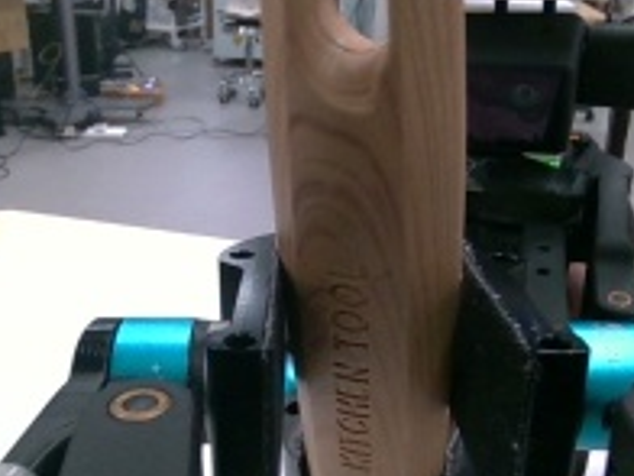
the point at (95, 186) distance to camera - 2666 millimetres
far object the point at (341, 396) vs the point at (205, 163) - The point at (205, 163)
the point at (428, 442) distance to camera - 97 millimetres
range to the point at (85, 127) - 3394 millimetres
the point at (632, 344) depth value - 83 millimetres
